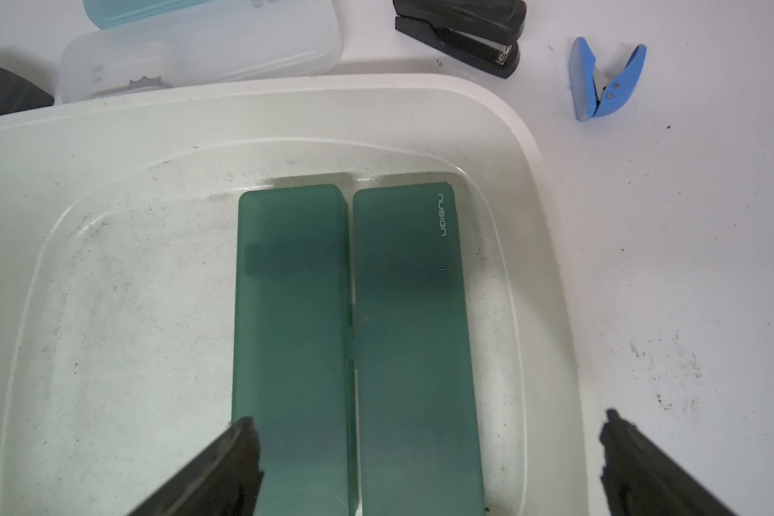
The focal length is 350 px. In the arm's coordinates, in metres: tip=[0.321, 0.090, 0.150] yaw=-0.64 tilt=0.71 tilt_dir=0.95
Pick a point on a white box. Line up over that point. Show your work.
White box: pixel (299, 99)
Where the gripper would land: (427, 380)
Error right in the image ≈ -0.076 m
Error up in the image ≈ 0.149 m
Image right, in the arm's axes = (cos(yaw), sin(yaw)) = (cos(-0.64), sin(-0.64)) = (0.802, -0.597)
Image up, in the arm's axes = (-sin(yaw), cos(yaw)) = (0.597, 0.802)
Move = error right · image right + error up · image up = -0.076 · (0.802, -0.597) + 0.149 · (0.597, 0.802) = (0.028, 0.165) m
Goal = tip + move = (0.321, 0.090) + (0.028, 0.165) = (0.349, 0.255) m
Distance to move = √(0.028² + 0.165²) = 0.167 m
Lined up before moving (within 0.02 m)? 0.167 ≥ 0.02, so no
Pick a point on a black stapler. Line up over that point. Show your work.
Black stapler: pixel (460, 24)
Where the gripper would land: (427, 380)
Error right in the image ≈ 0.023 m
Error up in the image ≈ 0.233 m
Image right, in the arm's axes = (cos(yaw), sin(yaw)) = (cos(-0.64), sin(-0.64)) = (0.802, -0.597)
Image up, in the arm's axes = (-sin(yaw), cos(yaw)) = (0.597, 0.802)
Move = error right · image right + error up · image up = 0.023 · (0.802, -0.597) + 0.233 · (0.597, 0.802) = (0.158, 0.173) m
Goal = tip + move = (0.321, 0.090) + (0.158, 0.173) = (0.479, 0.263) m
Distance to move = √(0.158² + 0.173²) = 0.234 m
Lined up before moving (within 0.02 m)? 0.234 ≥ 0.02, so no
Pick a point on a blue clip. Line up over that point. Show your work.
Blue clip: pixel (605, 77)
Where the gripper would land: (427, 380)
Error right in the image ≈ 0.132 m
Error up in the image ≈ 0.200 m
Image right, in the arm's axes = (cos(yaw), sin(yaw)) = (cos(-0.64), sin(-0.64)) = (0.802, -0.597)
Image up, in the arm's axes = (-sin(yaw), cos(yaw)) = (0.597, 0.802)
Move = error right · image right + error up · image up = 0.132 · (0.802, -0.597) + 0.200 · (0.597, 0.802) = (0.225, 0.082) m
Goal = tip + move = (0.321, 0.090) + (0.225, 0.082) = (0.546, 0.172) m
Distance to move = √(0.225² + 0.082²) = 0.239 m
Lined up before moving (within 0.02 m)? 0.239 ≥ 0.02, so no
